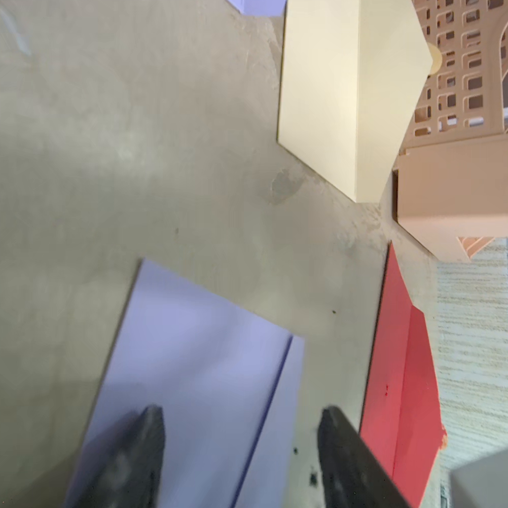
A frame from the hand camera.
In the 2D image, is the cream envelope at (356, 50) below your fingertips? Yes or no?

No

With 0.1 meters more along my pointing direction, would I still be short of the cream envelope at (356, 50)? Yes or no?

Yes

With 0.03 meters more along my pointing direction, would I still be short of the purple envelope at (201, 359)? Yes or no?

No

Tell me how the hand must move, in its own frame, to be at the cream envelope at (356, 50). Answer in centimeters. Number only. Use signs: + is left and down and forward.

-7.6, -8.6, 19.4

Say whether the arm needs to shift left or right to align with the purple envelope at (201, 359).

left

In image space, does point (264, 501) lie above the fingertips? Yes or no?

No

